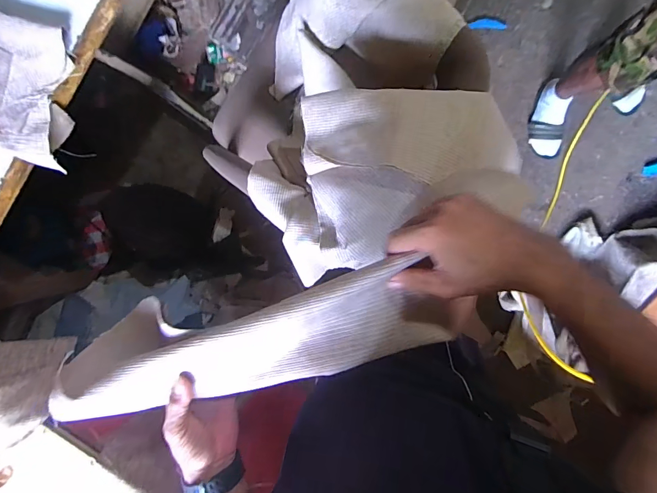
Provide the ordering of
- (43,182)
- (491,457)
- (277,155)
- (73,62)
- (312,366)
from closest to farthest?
(491,457)
(312,366)
(73,62)
(277,155)
(43,182)

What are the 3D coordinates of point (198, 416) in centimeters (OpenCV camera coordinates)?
(-14.6, 19.2, 42.5)

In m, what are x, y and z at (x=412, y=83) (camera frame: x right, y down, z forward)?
(0.175, -0.338, 0.782)

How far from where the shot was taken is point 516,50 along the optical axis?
1302 millimetres

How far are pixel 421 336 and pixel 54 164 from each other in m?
0.790

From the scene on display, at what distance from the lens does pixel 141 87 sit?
157.5cm

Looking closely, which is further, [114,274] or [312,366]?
[114,274]

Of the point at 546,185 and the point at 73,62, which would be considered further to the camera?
the point at 546,185

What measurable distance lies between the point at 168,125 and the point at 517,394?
66.28 inches

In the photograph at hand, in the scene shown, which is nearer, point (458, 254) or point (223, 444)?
point (458, 254)

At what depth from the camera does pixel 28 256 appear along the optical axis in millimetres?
1456

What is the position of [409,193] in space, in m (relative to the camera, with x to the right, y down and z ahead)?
(0.134, -0.087, 0.627)

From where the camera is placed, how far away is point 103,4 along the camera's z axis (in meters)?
0.701

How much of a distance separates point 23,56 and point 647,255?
1.672 meters

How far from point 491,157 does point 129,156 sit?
1.512m

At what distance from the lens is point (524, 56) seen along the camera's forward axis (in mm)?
1301

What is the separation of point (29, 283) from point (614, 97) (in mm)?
2057

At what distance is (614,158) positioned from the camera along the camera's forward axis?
1.312 m

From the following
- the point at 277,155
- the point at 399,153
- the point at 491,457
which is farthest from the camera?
the point at 277,155

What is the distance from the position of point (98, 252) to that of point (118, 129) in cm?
51.8

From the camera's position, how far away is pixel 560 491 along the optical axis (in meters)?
0.228

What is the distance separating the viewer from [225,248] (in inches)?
60.55

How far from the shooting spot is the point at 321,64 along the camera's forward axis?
810mm
